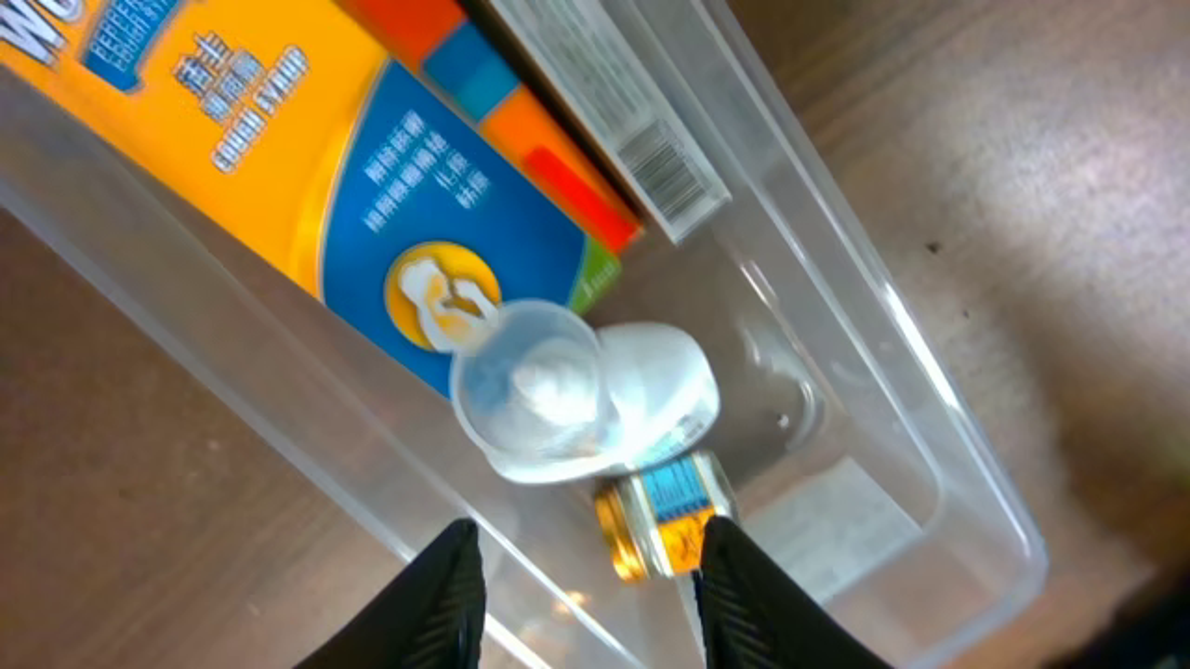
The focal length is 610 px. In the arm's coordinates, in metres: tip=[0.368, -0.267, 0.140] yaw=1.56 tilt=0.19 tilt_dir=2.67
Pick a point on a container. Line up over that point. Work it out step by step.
Container: at (882, 510)
Going straight down, the gripper lands at: (562, 317)
Error right in the image ≈ 0.114 m
Error up in the image ≈ -0.061 m
Image right, in the arm's axes = (cos(yaw), sin(yaw)) = (cos(1.56), sin(1.56)) = (0.011, 1.000)
Image up, in the arm's axes = (-sin(yaw), cos(yaw)) = (-1.000, 0.011)
Move = error right · image right + error up · image up = 0.114 · (0.011, 1.000) + (-0.061) · (-1.000, 0.011) = (0.062, 0.113) m
Target = tip + move = (0.368, -0.267) + (0.062, 0.113) = (0.430, -0.154) m
Length of the move = √(0.062² + 0.113²) = 0.129 m
Lined up to begin with (within 0.02 m)? 0.129 ≥ 0.02, so no
